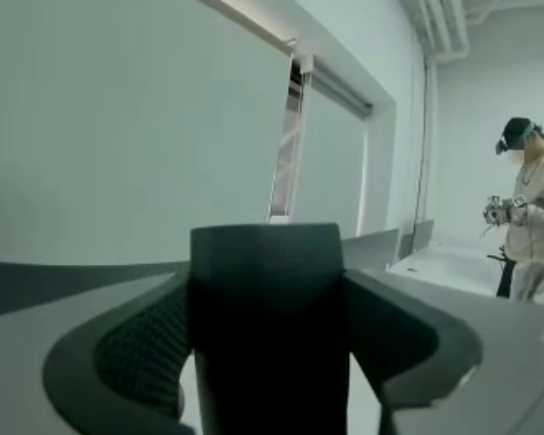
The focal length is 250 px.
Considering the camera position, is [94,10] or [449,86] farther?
[449,86]

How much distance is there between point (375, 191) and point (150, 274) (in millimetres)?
1529

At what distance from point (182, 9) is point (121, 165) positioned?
0.460m

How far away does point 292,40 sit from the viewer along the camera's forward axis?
2.858ft

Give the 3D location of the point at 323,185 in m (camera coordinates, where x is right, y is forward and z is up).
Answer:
(0.276, 1.298, 0.166)

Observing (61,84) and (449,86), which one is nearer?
(61,84)

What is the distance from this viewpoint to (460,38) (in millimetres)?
1970

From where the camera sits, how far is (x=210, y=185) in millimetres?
730

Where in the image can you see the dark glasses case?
[262, 397]

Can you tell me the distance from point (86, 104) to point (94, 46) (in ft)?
0.446

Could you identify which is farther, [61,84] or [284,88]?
[284,88]

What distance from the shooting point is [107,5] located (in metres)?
0.378

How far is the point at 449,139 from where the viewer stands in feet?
8.430

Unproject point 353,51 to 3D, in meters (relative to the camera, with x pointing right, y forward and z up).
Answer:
(0.391, 0.956, 0.761)

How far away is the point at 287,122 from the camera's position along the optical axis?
111.8 centimetres

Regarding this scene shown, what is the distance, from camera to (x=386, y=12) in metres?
1.286

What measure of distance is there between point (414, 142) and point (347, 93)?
1.305m

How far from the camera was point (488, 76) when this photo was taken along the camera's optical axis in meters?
2.143
